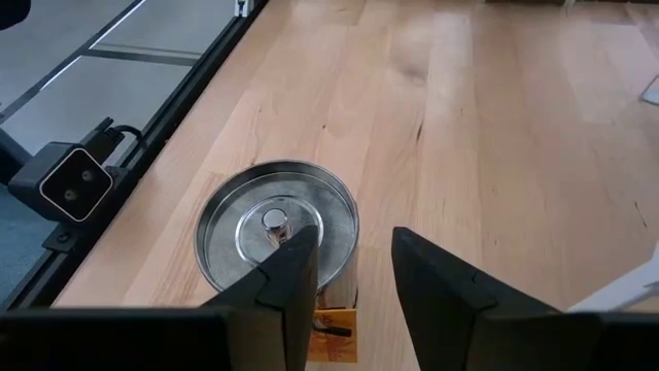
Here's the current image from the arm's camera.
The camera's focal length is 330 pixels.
(1) Based on this photo, what's the distance between the spot at pixel x=234, y=218 and the spot at pixel x=61, y=116 in centimeters? Digits only.
Solution: 192.0
(2) Compute the depth of the spot at pixel x=152, y=132 in camera coordinates. In centimeters, please. Digits only.
Solution: 31.9
(3) Does the spot at pixel x=512, y=159 appear deeper in the image than the spot at pixel x=61, y=116?
Solution: No.
(4) The spot at pixel x=57, y=274: more than 17 centimeters from the lens or not?
Solution: Yes.
(5) I'd like to know which is nearer the camera: the spot at pixel x=652, y=229 or the spot at pixel x=234, y=218.
Solution: spot at pixel x=234, y=218
(6) please estimate depth for the spot at pixel x=215, y=212
In centimeters, please. Digits only.
Solution: 15.5
(7) Kindly provide the distance between the spot at pixel x=215, y=212 and the spot at pixel x=512, y=159. In centimeters, please. Digits only.
Solution: 24.4
